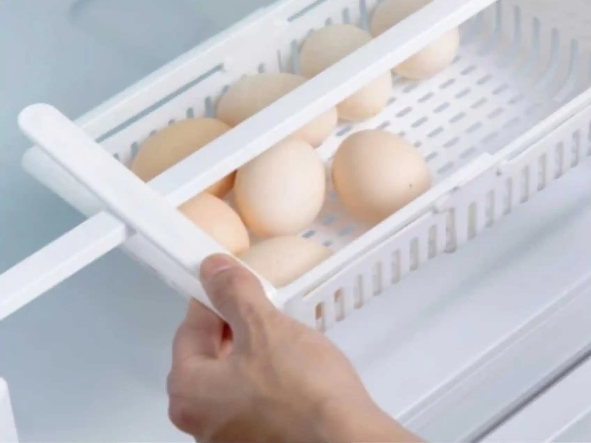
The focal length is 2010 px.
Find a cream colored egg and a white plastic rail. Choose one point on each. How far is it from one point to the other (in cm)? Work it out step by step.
Cream colored egg: at (264, 97), depth ≈ 101.4 cm
White plastic rail: at (124, 192), depth ≈ 88.5 cm
Gap in the image plane ≈ 7.1 cm
Depth gap = 101.4 - 88.5 = 12.9 cm
Distance = √(gap in the image plane² + depth gap²) = √(7.1² + 12.9²) = 14.7 cm
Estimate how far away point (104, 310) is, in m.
1.010
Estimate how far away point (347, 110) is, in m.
1.048
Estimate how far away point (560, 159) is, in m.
0.999
